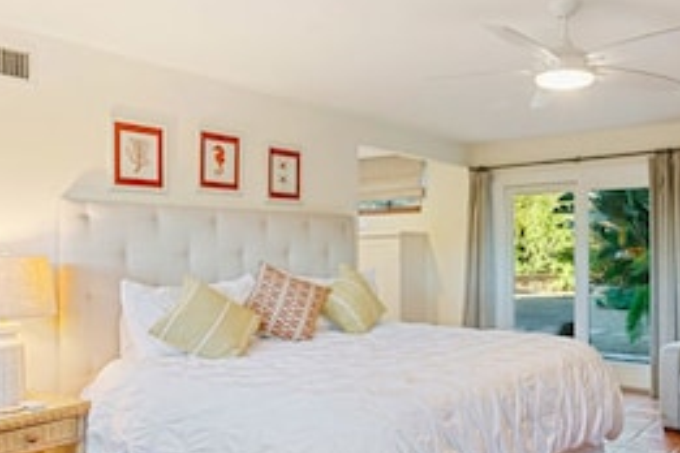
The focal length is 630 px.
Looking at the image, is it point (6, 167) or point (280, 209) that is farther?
point (280, 209)

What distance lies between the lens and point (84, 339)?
368cm

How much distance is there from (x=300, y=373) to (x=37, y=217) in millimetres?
1627

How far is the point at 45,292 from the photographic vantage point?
321 cm

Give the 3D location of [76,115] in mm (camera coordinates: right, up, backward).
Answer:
(-1291, 580, -3804)

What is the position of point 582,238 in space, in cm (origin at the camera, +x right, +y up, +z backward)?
(235, -11, -565)

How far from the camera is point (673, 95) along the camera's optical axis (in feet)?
13.1

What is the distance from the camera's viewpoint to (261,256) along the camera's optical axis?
14.7 feet

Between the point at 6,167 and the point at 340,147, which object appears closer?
the point at 6,167

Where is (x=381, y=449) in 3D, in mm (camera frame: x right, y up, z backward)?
(164, -740, -2106)

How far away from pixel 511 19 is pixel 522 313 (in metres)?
3.93

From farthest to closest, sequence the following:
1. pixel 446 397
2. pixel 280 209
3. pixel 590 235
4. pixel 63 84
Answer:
1. pixel 590 235
2. pixel 280 209
3. pixel 63 84
4. pixel 446 397

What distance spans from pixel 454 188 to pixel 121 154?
12.0ft

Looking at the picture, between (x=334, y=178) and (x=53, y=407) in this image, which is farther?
(x=334, y=178)

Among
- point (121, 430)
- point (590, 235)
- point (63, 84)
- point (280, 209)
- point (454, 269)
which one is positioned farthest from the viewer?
point (454, 269)

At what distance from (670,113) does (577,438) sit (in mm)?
2910

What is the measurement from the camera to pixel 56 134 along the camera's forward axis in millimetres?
3724

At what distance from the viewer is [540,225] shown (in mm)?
6003

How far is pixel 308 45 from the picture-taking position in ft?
11.6

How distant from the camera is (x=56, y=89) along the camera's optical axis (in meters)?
3.73

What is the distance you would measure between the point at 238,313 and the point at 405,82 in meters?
1.79

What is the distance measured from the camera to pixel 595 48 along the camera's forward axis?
3.10 m

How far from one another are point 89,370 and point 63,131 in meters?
1.25
